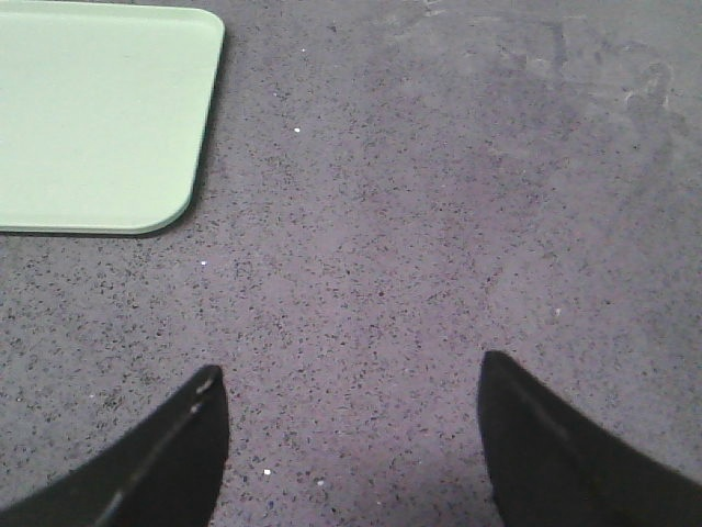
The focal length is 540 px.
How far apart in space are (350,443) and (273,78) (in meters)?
0.321

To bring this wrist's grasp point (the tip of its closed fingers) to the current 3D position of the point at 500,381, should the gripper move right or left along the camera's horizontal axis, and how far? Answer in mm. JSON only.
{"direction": "right", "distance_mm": 25}

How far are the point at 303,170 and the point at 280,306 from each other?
0.120 meters

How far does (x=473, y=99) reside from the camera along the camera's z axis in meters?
0.474

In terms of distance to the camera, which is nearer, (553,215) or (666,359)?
(666,359)

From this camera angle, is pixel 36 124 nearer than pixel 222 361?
No

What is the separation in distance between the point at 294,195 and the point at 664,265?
10.31 inches

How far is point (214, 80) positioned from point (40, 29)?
0.179 metres

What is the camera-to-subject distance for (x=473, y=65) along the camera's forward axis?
1.658 ft

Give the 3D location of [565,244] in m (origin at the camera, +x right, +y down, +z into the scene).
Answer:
(0.153, -0.005, 0.381)

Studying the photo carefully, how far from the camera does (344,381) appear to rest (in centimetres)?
31.0

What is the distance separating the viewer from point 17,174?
1.271ft

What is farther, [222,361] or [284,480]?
[222,361]

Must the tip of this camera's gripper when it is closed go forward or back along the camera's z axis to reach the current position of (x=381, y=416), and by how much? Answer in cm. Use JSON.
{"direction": "forward", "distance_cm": 18.2}

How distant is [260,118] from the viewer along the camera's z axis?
0.443m

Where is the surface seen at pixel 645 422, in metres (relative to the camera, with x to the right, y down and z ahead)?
(0.167, 0.096, 0.306)

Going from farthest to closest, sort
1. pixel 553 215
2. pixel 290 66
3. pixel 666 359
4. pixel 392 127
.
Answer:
pixel 290 66 > pixel 392 127 > pixel 553 215 > pixel 666 359

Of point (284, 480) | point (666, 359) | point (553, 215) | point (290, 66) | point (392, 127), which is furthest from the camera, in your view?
point (290, 66)

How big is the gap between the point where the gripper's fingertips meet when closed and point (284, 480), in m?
0.184

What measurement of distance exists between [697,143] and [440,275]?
0.890 feet

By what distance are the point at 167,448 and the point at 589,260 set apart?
13.84 inches

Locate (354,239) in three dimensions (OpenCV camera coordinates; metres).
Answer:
(0.005, -0.008, 0.372)

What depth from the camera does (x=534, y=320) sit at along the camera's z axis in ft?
1.124

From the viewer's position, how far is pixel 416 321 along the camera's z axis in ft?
1.104

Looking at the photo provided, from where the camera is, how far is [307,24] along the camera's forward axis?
53.0 centimetres

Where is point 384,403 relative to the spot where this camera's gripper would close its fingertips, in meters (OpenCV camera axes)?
(0.018, 0.054, 0.187)

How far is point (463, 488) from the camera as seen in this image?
27.9cm
